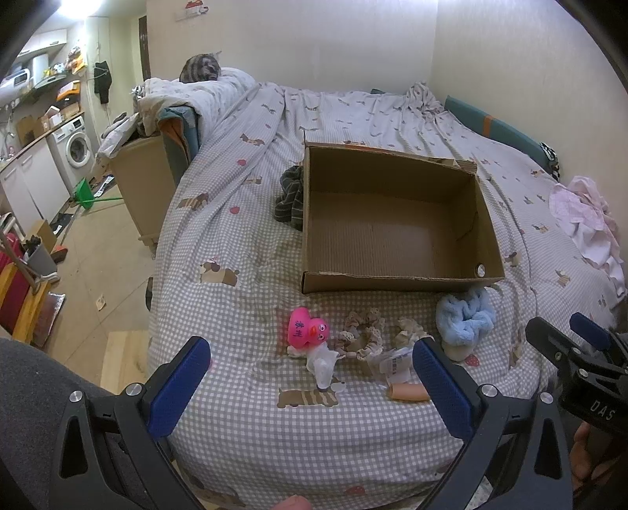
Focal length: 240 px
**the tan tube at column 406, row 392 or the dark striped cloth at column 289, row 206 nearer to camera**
Pretty sure it's the tan tube.

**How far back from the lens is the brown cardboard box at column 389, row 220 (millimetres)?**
Close to 389 mm.

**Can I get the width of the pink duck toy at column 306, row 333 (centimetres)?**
Looks like 4.2 cm.

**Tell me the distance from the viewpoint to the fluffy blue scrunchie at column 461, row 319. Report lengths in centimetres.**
The camera is 26.1 cm from the fluffy blue scrunchie at column 461, row 319.

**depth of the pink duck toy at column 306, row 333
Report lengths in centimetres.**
24.4 cm, roughly.

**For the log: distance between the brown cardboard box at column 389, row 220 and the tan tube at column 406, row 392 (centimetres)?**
approx 27.3 cm

